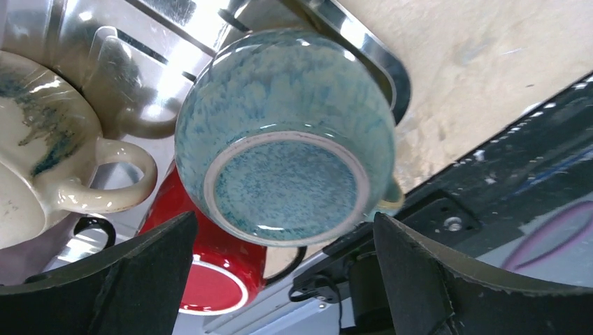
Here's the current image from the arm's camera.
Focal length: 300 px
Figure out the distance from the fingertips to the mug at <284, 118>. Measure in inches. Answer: 2 inches.
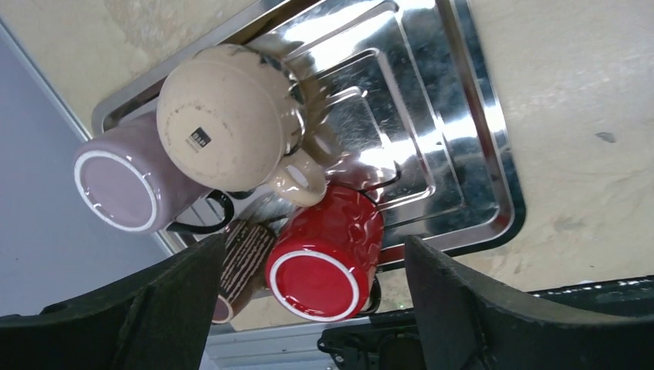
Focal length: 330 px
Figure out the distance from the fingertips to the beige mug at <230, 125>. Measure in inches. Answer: 4 inches.
